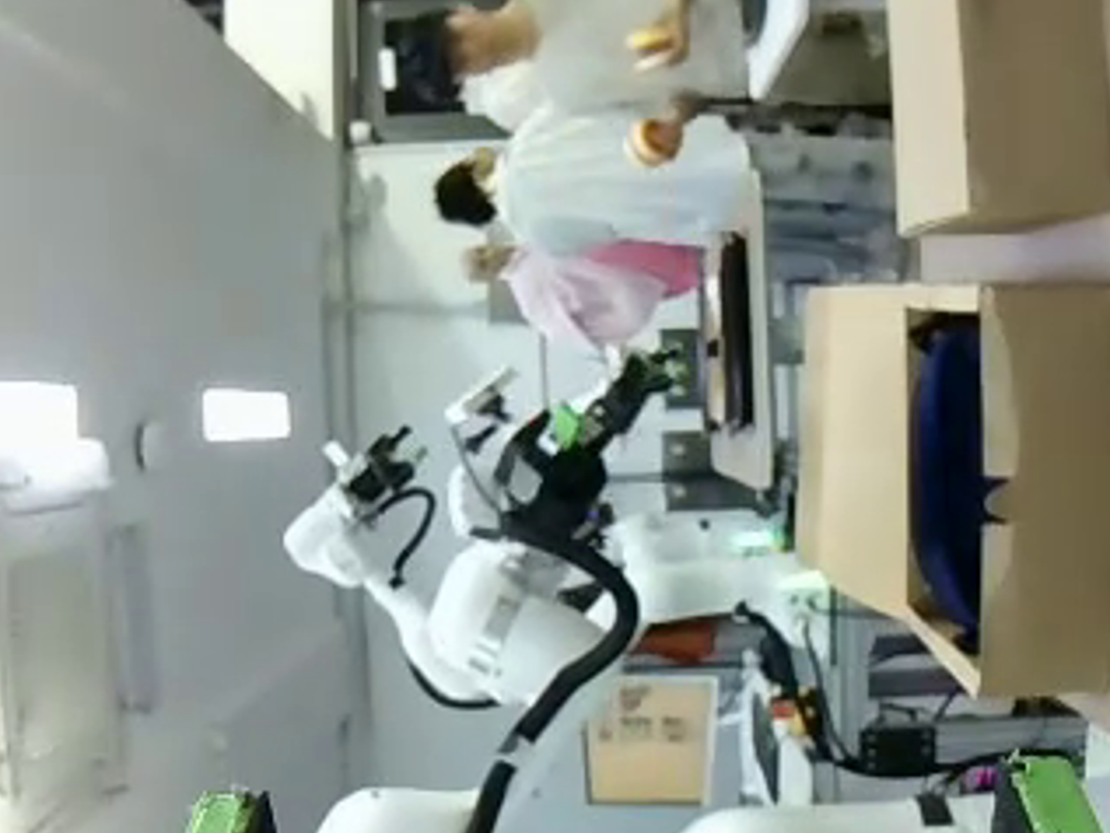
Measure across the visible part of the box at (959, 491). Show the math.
Real size ≈ 25.1 cm
Endpoints: (959, 288), (959, 680)
Size in the image = 680 - 288 = 392 px
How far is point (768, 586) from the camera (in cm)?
248.6
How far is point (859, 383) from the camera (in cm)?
96.6
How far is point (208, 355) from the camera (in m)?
4.342
